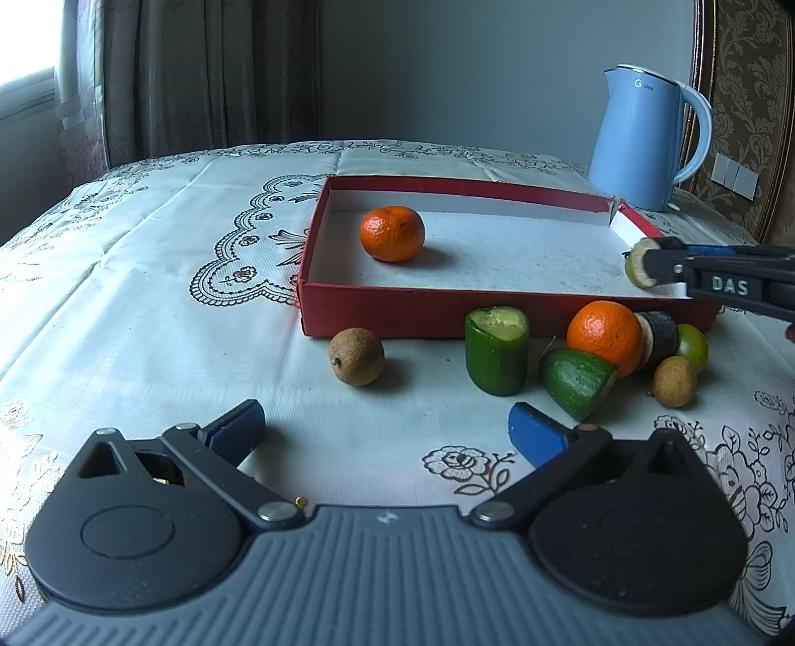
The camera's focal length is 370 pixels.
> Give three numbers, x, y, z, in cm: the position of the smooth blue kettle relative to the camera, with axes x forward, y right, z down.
(42.0, 38.5, -25.9)
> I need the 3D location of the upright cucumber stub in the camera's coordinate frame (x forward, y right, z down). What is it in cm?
(15.8, 4.8, 1.5)
